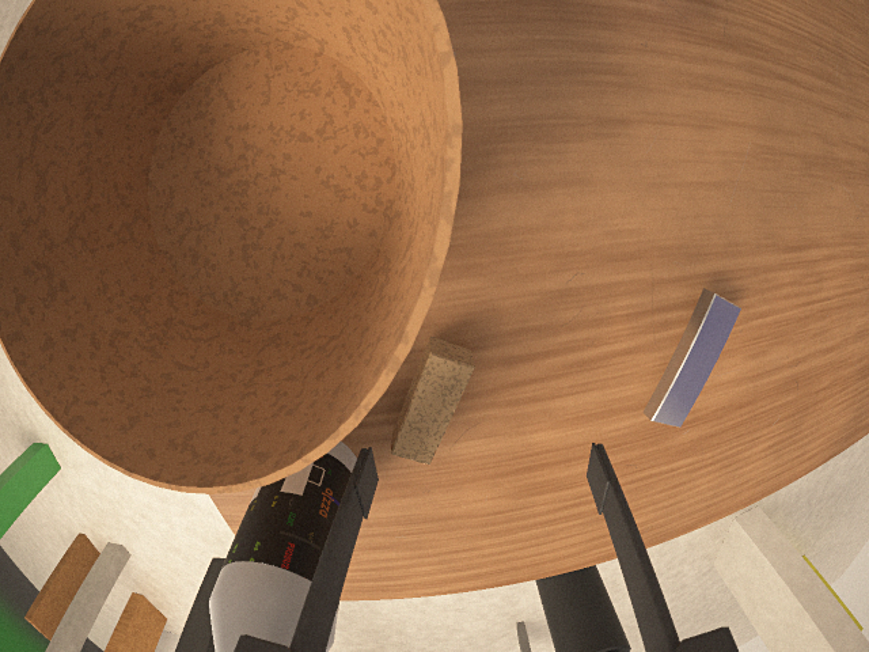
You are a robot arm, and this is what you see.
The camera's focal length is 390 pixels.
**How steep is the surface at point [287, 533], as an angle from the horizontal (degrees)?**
90°

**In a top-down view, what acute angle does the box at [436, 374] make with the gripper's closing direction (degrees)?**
66°

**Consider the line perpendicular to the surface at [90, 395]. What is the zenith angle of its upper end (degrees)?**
86°

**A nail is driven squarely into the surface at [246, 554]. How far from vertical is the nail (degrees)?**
90°

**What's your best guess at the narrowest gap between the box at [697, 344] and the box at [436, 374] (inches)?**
4 inches

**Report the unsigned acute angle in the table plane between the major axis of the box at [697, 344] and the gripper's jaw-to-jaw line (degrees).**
69°

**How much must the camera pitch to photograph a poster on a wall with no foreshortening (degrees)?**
70°

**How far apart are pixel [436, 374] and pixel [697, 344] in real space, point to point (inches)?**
6 inches

